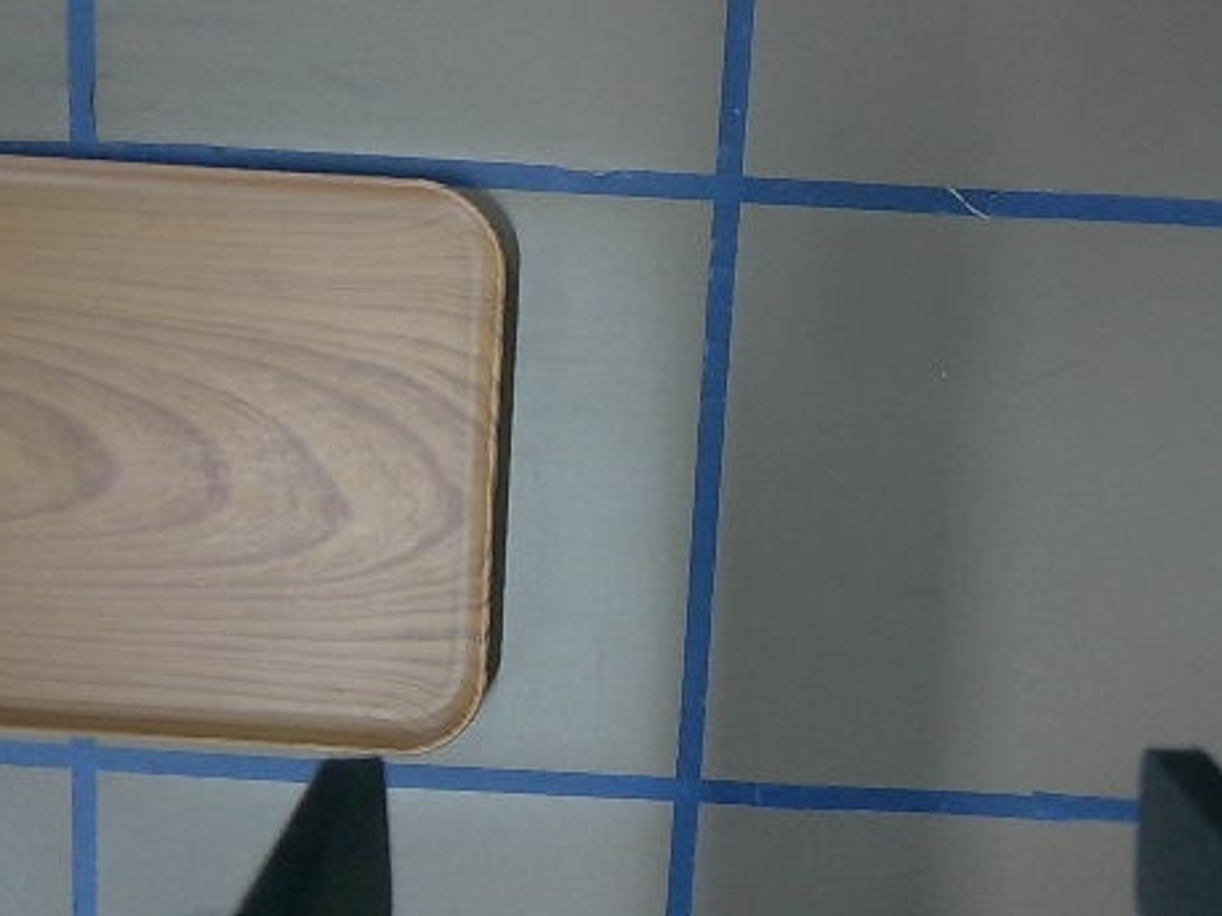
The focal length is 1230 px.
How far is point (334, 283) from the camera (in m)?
0.475
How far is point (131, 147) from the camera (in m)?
0.470
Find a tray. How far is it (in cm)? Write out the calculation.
Position in the image: (121, 446)
Edges: (129, 737), (162, 168)
Size in pixels = sqrt((162 - 129)^2 + (737 - 168)^2) = 570 px
Actual size: about 22.8 cm
Distance from the camera = focal length * actual size / size in pixels = 1230 * 22.8 / 570 = 49.2 cm
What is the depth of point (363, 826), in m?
0.137
